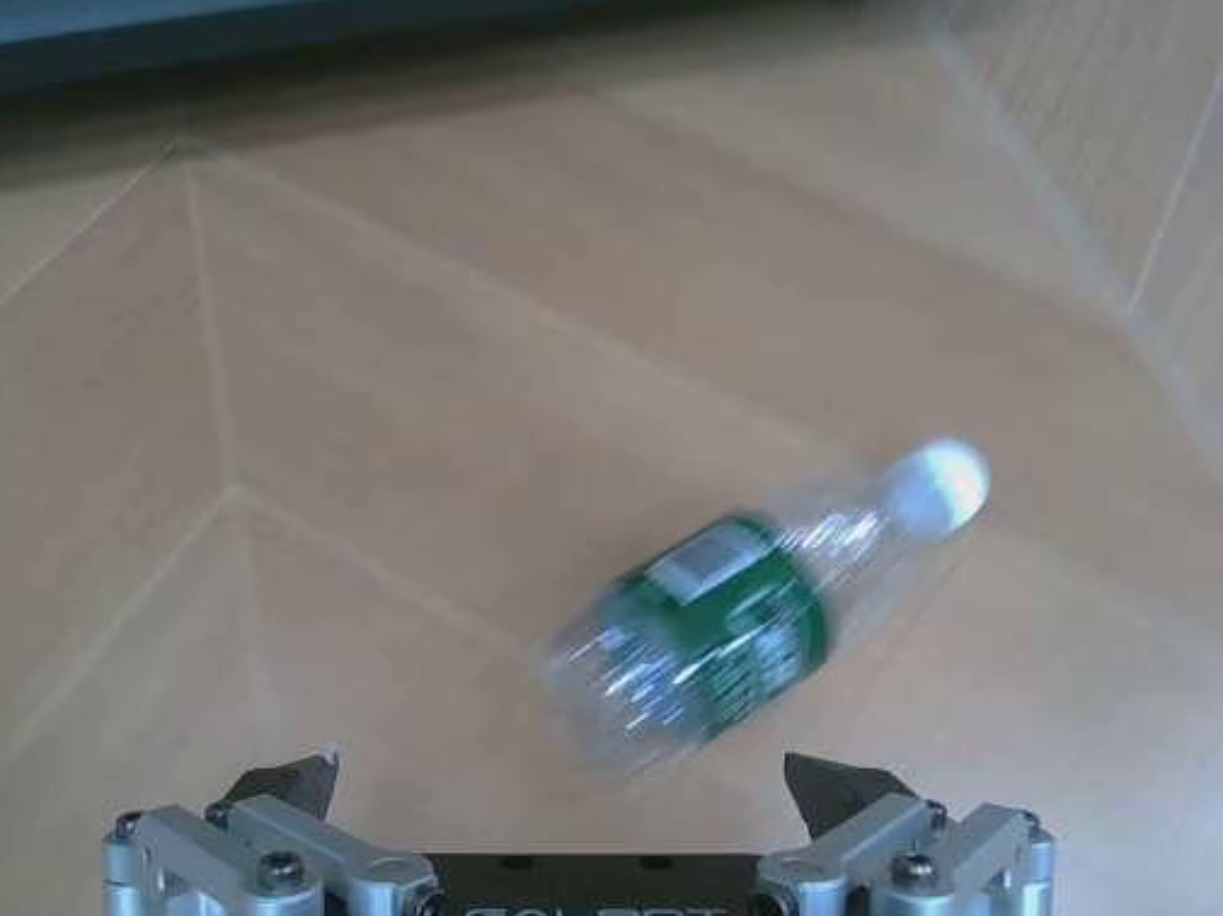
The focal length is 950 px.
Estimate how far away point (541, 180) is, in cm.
44.7
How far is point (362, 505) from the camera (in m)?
0.367
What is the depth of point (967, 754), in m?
0.333
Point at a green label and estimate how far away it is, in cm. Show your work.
Position in the image: (730, 594)
Endpoints: (690, 539), (779, 695)
Size in pixels = sqrt((779 - 690)^2 + (695 - 539)^2) = 180 px
Real size: about 5.7 cm
Distance from the camera = focal length * real size / size in pixels = 950 * 5.7 / 180 = 30.1 cm
